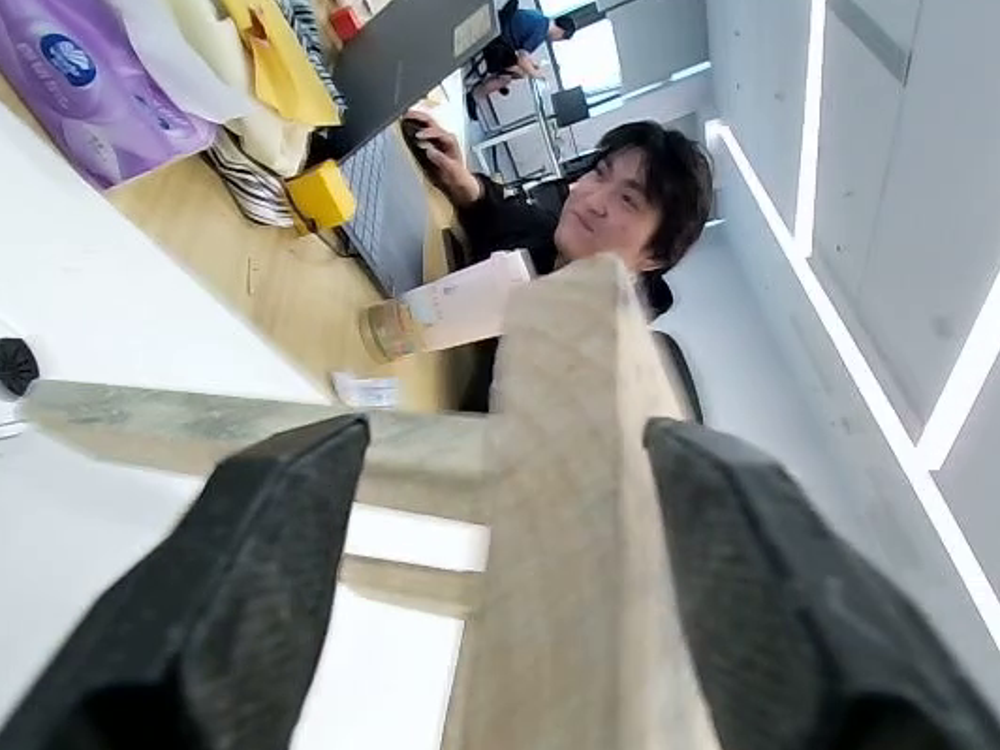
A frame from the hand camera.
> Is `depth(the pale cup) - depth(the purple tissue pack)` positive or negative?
positive
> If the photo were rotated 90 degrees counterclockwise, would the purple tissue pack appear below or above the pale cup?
below
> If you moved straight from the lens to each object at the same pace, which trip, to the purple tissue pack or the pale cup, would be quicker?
the purple tissue pack
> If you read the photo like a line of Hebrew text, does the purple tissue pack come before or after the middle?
after
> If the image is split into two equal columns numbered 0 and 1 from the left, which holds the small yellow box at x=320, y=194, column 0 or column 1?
column 0
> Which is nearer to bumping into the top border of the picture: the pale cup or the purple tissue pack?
the purple tissue pack
